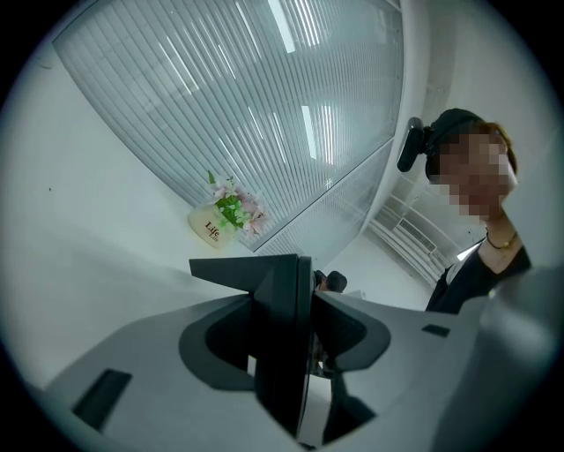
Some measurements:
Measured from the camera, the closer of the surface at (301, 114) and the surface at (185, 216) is the surface at (185, 216).
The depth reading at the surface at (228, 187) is 26.1 cm.
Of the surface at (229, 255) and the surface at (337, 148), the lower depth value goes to the surface at (229, 255).
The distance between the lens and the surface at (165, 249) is 16.3 cm.
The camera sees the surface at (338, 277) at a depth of 92.1 cm.
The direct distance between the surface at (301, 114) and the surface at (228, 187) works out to 40.1 cm.
